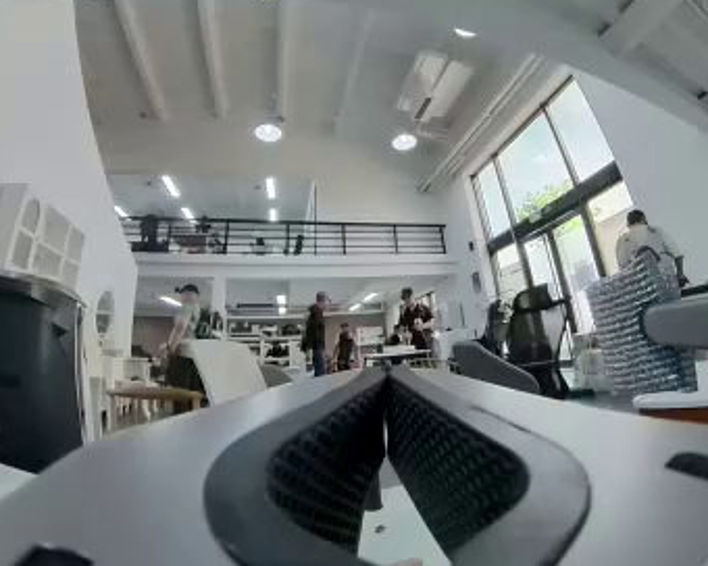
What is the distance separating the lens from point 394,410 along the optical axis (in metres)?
0.110

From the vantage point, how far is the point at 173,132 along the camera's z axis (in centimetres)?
445.2

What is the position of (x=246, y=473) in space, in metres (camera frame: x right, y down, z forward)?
(-0.025, 0.045, 0.070)

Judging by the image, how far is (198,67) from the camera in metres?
3.566

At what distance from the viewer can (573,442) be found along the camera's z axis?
67mm

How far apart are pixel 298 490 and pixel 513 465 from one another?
0.055m

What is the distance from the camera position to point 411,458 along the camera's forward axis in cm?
10.3

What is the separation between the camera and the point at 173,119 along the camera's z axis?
4421 mm

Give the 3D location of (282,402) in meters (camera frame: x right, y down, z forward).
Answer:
(-0.022, 0.036, 0.095)

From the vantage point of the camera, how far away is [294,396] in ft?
0.325

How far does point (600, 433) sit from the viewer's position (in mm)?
67

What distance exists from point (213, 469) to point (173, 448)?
1.4 centimetres

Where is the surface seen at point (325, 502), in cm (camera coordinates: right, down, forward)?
(-0.9, 6.7, 9.1)

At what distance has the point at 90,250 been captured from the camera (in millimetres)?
2860
